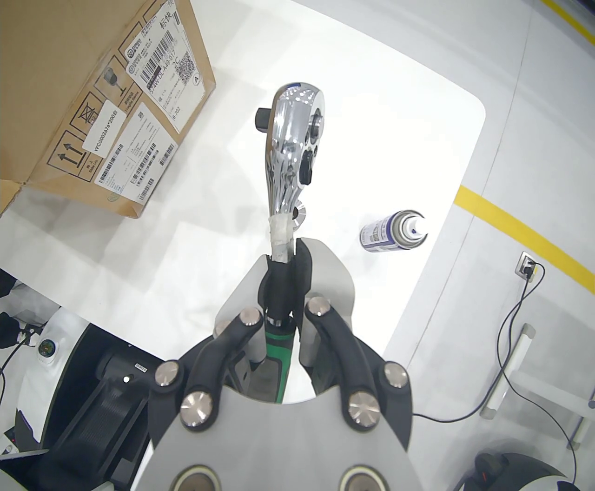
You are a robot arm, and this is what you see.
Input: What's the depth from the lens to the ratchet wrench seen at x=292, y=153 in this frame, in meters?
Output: 0.102 meters.
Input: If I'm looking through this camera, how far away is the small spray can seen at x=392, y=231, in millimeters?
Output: 246 millimeters.
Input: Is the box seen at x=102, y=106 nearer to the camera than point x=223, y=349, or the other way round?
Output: Point x=223, y=349.
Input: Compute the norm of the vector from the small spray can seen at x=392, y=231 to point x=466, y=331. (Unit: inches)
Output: 40.5 inches.
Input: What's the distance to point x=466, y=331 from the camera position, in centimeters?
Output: 94.3 centimeters.
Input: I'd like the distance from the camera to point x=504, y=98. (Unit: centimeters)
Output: 107.1 centimeters.
